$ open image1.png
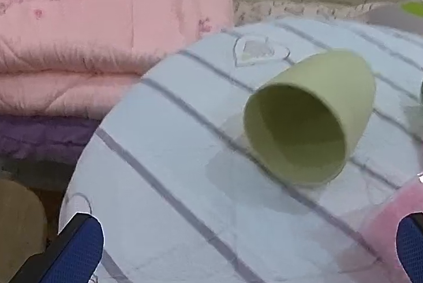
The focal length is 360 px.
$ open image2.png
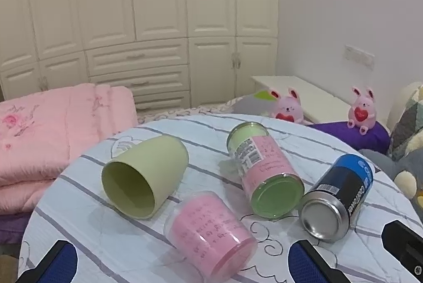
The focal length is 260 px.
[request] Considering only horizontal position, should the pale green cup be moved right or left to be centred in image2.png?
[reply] right
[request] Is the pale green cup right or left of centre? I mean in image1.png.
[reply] right
